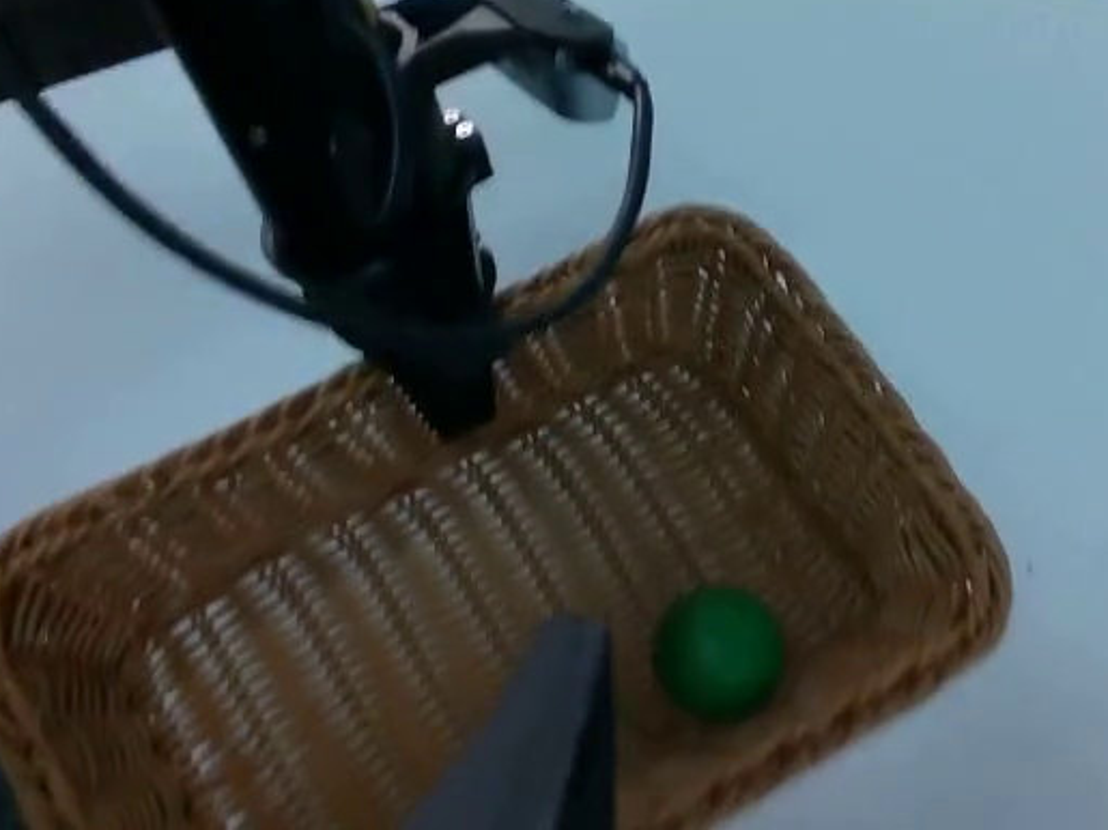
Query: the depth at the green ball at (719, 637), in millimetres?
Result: Its depth is about 447 mm.
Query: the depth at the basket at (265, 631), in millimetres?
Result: Its depth is about 492 mm.
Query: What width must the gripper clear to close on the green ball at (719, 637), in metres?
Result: I'd say 0.045 m.
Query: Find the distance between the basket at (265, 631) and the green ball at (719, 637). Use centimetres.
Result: I get 17.4 cm.
